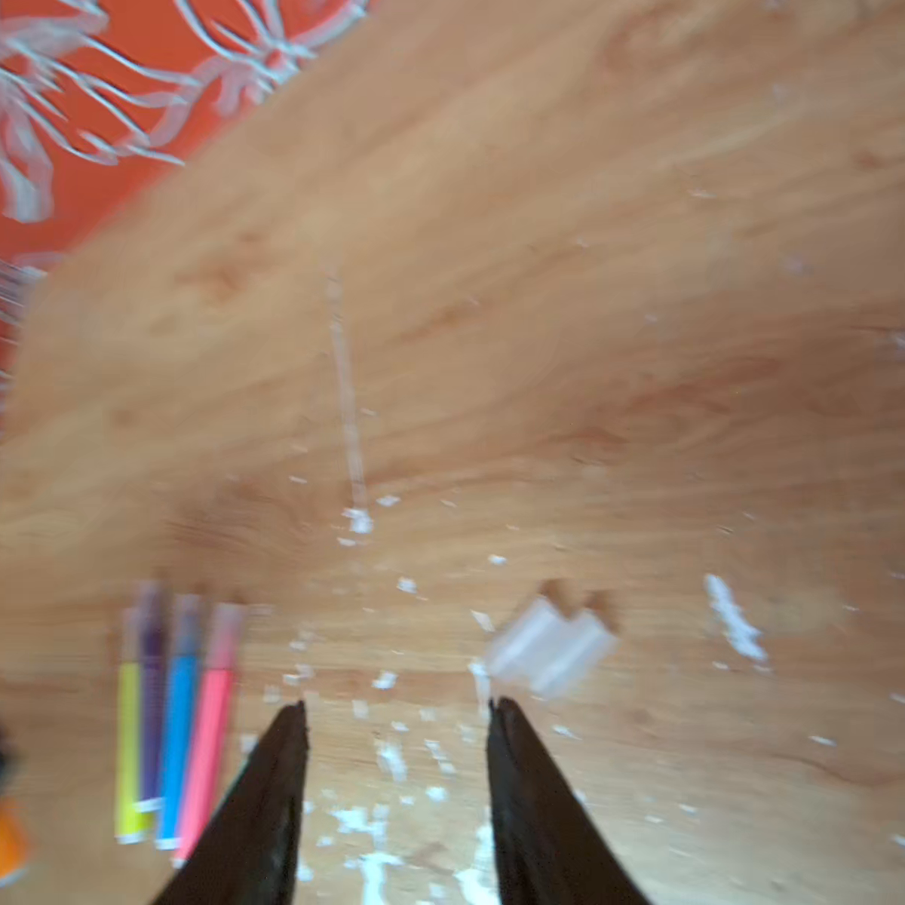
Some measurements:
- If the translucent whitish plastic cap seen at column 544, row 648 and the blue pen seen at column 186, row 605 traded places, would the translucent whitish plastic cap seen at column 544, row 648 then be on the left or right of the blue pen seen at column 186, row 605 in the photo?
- left
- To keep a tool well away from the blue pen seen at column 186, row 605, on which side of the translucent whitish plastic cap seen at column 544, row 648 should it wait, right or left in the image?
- right
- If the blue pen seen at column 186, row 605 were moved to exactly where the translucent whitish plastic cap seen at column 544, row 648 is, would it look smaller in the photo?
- no
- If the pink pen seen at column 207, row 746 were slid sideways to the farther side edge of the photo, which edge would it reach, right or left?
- right
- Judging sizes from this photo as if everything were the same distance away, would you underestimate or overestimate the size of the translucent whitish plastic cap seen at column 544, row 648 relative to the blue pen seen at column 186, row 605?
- overestimate
